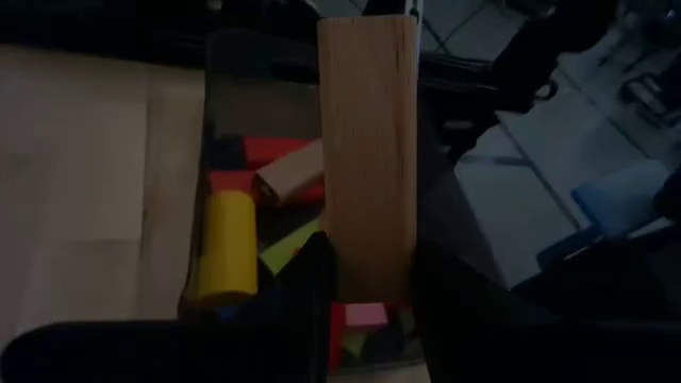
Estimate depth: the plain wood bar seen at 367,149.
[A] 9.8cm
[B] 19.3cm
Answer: A
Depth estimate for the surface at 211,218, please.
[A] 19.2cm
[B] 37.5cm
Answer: A
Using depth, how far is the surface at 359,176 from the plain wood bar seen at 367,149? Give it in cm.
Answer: 0.8cm
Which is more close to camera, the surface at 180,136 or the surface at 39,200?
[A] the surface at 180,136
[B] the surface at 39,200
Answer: B
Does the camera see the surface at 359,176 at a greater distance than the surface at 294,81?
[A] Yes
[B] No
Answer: B
